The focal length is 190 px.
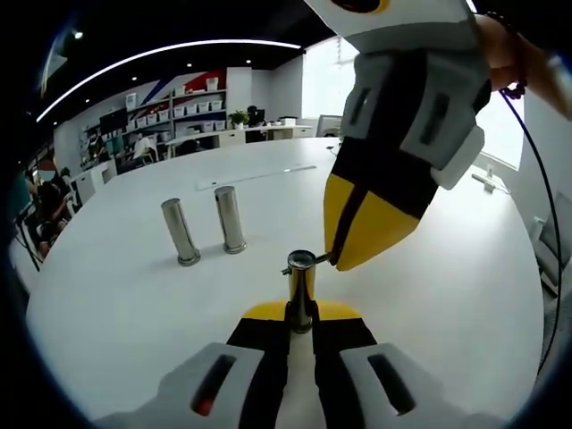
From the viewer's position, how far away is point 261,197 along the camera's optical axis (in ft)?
1.005

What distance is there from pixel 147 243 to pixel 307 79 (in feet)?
15.191

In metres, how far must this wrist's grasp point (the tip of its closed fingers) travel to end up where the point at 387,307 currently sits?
0.069

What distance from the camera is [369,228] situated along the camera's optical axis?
8.0cm

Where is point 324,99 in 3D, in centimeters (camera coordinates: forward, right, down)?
(325.7, 56.3, -236.8)

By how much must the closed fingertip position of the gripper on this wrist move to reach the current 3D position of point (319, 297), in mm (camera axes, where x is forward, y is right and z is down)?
(24, 14, 4)

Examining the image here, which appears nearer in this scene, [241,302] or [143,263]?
[241,302]

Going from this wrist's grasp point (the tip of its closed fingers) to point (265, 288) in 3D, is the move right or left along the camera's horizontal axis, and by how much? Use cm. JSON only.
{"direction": "left", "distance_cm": 2.9}

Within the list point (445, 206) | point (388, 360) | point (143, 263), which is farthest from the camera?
point (445, 206)

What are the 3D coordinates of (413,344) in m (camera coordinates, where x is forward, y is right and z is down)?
(0.092, 0.082, 0.090)

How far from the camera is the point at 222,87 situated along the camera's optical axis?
159.82 inches

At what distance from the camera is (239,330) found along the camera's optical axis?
0.074 meters

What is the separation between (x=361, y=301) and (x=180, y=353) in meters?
0.141

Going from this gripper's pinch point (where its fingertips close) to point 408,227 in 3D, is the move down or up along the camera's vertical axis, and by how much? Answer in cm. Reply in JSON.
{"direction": "up", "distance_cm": 5.4}

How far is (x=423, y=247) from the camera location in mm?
188

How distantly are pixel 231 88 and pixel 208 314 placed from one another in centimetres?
572.8

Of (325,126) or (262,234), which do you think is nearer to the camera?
(262,234)

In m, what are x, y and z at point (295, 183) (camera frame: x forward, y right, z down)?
(0.364, -0.003, -0.065)

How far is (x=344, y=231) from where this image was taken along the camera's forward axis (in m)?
0.096

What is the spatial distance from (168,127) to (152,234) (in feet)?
17.172

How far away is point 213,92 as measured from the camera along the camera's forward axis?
3.891 m

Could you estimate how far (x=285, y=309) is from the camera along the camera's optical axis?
92mm

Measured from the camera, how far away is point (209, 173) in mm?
441

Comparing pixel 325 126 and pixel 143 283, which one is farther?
pixel 325 126

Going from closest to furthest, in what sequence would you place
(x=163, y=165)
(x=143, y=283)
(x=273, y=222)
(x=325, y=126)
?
(x=143, y=283), (x=273, y=222), (x=163, y=165), (x=325, y=126)

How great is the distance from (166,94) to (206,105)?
4.411 feet

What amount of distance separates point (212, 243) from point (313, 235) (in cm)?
11.5
